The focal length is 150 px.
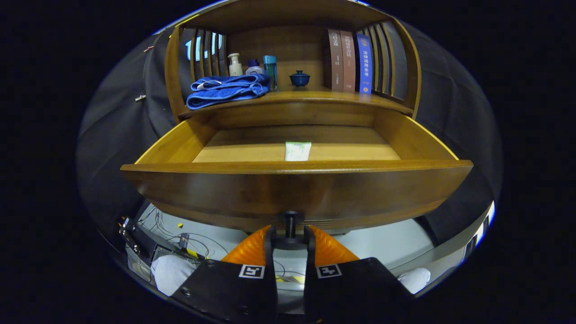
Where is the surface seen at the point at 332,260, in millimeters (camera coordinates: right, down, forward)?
(28, 71, 77)

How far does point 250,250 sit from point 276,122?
0.376m

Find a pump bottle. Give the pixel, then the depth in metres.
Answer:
[234, 65], 0.329 metres

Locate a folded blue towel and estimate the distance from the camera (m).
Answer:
(225, 89), 0.240 m

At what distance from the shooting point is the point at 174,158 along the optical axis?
23.5 centimetres

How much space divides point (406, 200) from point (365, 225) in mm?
58

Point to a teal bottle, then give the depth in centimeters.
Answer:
(270,69), 34.2 centimeters

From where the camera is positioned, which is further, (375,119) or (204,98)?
(375,119)

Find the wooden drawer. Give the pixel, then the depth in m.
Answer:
(297, 189), 0.115 m

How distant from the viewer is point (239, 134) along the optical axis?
37.6 centimetres

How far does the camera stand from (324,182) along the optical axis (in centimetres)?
11.0

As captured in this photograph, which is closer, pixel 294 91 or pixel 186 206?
pixel 186 206

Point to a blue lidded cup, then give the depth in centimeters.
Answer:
[299,78], 37.7 centimeters

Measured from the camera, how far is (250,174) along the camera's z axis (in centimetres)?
10.7

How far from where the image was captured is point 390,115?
11.06 inches

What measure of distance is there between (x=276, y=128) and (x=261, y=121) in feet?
0.166

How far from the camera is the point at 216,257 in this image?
68.6 centimetres

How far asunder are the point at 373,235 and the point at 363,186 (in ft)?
3.014

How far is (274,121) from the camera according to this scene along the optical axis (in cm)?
39.5

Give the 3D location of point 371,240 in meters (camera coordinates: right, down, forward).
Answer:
(0.507, 0.523, 0.712)

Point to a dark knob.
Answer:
(290, 234)

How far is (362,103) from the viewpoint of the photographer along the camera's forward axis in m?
0.224

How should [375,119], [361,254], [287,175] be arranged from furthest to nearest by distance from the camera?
[361,254], [375,119], [287,175]
